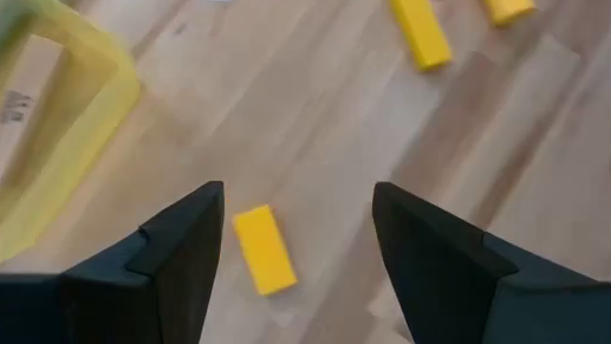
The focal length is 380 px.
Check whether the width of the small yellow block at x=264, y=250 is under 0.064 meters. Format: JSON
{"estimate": true}
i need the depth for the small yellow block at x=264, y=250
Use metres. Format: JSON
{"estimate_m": 0.284}
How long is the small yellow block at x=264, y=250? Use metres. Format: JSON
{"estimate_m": 0.061}
